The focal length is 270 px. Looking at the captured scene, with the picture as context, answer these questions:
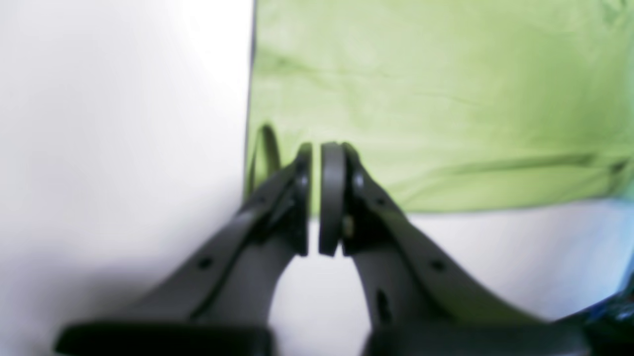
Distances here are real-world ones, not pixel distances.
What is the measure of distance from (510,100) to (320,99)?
0.600 feet

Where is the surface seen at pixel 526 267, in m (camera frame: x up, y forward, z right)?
(-0.104, 0.319, 0.243)

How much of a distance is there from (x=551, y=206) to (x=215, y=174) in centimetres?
35.8

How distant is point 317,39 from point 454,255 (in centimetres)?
23.2

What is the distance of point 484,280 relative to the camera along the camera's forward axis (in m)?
0.29

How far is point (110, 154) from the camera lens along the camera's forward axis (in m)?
0.15

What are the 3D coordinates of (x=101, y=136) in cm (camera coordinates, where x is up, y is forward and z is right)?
(2.4, 14.2, -11.8)

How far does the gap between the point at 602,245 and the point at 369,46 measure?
0.45 m

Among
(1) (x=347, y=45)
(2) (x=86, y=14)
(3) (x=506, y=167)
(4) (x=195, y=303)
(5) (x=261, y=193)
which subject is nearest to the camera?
(4) (x=195, y=303)

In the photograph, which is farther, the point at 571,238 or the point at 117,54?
the point at 571,238

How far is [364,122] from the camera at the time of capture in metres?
0.20

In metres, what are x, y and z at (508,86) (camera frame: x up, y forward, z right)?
(0.084, 0.236, 0.165)

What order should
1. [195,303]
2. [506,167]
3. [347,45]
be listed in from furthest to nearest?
[506,167] > [347,45] > [195,303]

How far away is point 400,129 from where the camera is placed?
0.682ft

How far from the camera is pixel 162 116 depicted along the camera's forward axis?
151 mm

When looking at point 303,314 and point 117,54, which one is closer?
point 117,54

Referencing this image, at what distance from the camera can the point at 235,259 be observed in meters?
0.07

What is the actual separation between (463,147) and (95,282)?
0.28 meters

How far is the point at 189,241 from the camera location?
17.1 centimetres

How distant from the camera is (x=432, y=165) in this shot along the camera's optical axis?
0.23 m

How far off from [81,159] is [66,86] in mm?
37

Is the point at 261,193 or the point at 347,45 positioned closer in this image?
the point at 261,193

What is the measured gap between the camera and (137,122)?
0.15 meters
